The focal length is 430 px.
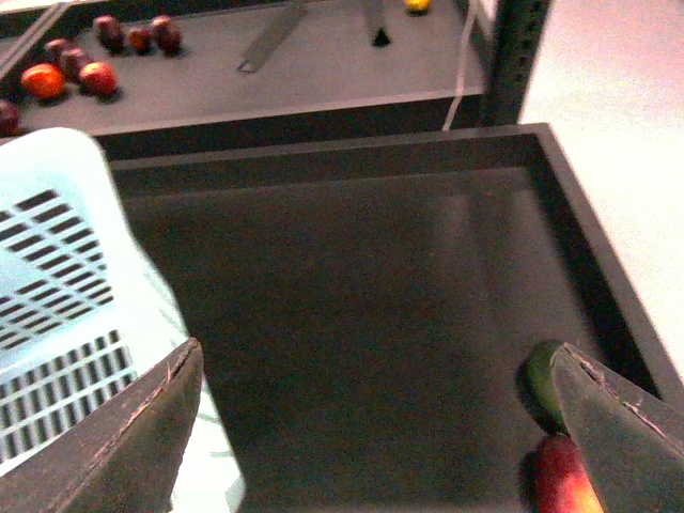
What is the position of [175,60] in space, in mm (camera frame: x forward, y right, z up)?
(1161, -456, 553)

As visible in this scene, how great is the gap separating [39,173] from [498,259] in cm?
55.7

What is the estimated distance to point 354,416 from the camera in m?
0.501

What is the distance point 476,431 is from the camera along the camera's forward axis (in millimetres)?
474

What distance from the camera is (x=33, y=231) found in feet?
0.965

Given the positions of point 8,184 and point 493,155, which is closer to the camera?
point 8,184

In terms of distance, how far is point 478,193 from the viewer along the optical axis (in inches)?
28.14

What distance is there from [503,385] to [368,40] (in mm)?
944

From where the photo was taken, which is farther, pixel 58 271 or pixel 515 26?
pixel 515 26

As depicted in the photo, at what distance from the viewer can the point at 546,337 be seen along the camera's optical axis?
0.538 metres

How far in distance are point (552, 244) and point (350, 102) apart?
1.453 ft

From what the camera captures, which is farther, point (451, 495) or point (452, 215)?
point (452, 215)

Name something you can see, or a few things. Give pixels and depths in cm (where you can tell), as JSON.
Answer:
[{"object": "red-yellow fruit", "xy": [561, 482]}, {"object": "green fruit", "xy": [540, 386], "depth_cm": 46.7}, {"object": "dark tray", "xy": [374, 268], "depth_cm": 64.0}, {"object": "lemon", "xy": [417, 5]}]

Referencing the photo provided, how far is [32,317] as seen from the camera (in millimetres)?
359

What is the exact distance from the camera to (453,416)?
488 millimetres

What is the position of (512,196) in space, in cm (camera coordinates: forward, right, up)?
(70.4, 28.3, 10.9)

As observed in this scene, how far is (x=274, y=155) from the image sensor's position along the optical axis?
73.7 cm

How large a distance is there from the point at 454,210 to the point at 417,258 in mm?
119
